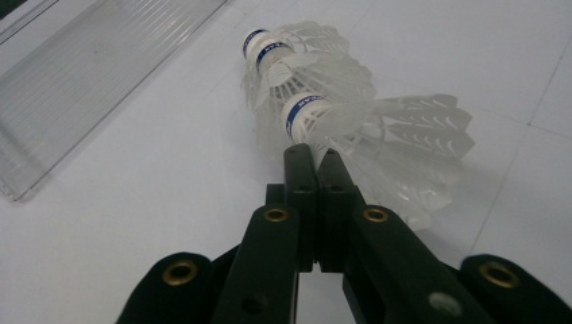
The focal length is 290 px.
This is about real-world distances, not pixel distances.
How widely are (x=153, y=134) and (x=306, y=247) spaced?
160 millimetres

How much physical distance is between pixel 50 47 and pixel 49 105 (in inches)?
3.38

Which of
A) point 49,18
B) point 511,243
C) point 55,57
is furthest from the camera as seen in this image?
point 49,18

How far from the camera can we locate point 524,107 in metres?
0.155

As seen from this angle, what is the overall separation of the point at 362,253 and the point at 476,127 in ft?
0.423

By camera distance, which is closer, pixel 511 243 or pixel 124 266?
pixel 511 243

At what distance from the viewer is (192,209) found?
0.546 feet

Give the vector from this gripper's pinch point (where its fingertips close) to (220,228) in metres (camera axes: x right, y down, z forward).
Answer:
(-0.044, 0.029, 0.045)

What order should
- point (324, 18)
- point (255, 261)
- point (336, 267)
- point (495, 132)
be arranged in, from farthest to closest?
1. point (324, 18)
2. point (495, 132)
3. point (336, 267)
4. point (255, 261)

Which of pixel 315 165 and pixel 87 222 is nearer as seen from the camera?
pixel 315 165

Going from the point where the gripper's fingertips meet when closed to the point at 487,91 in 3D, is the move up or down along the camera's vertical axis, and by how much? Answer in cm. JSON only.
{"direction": "up", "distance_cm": 4.6}

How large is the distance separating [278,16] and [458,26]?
129 millimetres

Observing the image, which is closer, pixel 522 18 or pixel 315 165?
pixel 315 165

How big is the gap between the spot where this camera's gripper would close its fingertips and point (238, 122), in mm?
93

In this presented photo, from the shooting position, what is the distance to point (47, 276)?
0.548 feet

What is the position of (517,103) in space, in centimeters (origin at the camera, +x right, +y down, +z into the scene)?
(12.5, -3.1, 15.6)

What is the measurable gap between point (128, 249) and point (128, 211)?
23mm

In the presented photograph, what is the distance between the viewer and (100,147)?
20.7cm

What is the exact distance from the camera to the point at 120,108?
0.222 metres

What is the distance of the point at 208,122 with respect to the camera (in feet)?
0.643

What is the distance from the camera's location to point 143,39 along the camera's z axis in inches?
10.11

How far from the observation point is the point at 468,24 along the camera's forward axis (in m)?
0.189

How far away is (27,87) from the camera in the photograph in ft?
0.860

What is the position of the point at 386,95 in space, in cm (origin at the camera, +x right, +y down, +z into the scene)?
(6.1, -4.0, 17.6)

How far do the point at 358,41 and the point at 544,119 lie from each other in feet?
0.380

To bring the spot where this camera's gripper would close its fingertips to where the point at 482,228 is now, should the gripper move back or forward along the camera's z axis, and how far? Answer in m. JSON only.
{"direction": "forward", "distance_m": 0.019}

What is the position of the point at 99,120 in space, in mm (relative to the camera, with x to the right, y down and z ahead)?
(-141, -31, 220)
